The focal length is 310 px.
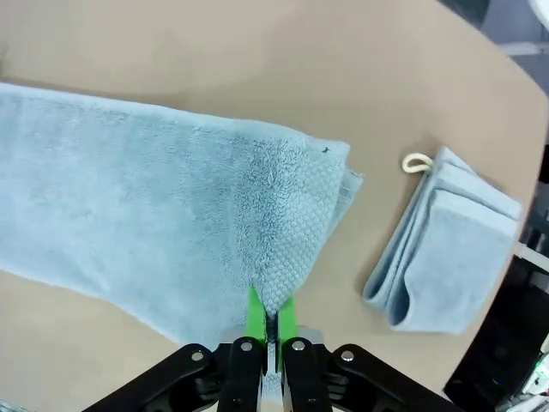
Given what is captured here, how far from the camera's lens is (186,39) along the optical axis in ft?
0.666

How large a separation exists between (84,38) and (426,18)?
0.303 m

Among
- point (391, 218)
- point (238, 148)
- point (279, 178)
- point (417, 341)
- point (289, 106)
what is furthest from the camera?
point (417, 341)

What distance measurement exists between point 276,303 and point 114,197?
158 mm

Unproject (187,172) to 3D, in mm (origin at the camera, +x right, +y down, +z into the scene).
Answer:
(-64, -29, 218)

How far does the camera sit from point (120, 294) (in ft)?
0.796

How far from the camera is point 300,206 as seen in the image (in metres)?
0.148

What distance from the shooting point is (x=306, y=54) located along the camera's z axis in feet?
0.736

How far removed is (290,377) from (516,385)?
4.579 ft

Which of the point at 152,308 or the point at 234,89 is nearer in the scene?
the point at 234,89

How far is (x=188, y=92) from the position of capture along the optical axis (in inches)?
8.51

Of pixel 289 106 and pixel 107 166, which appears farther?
pixel 289 106

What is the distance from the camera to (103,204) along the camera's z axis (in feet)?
0.722

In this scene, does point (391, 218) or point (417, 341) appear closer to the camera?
point (391, 218)

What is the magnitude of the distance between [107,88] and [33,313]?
23.8cm

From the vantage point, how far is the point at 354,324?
32.0 centimetres

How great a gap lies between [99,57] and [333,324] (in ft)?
1.090

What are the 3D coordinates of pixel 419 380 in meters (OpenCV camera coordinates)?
(0.222, 0.260, 0.395)

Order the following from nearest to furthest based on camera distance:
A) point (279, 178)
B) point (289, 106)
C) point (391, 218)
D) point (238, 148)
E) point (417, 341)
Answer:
point (279, 178) < point (238, 148) < point (289, 106) < point (391, 218) < point (417, 341)

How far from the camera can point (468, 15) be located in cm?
68.7

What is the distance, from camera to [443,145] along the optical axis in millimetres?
275

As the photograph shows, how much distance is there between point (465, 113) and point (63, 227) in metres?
0.395

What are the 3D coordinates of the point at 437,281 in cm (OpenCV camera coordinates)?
(17.0, 7.3, 29.0)
